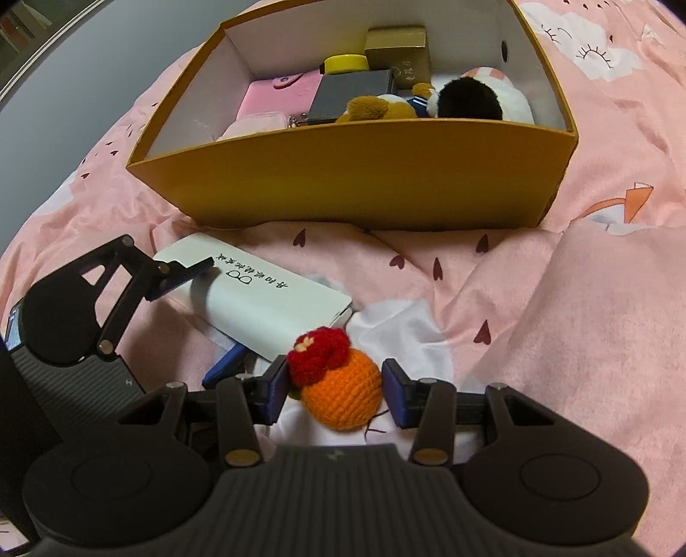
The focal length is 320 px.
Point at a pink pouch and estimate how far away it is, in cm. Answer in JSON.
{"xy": [289, 93], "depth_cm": 30.0}
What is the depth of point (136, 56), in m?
0.859
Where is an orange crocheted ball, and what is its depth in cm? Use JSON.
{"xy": [344, 401], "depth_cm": 12.5}
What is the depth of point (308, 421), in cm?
16.8
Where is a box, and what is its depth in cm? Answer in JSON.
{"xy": [401, 49], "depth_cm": 22.8}
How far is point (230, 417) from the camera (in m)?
0.071
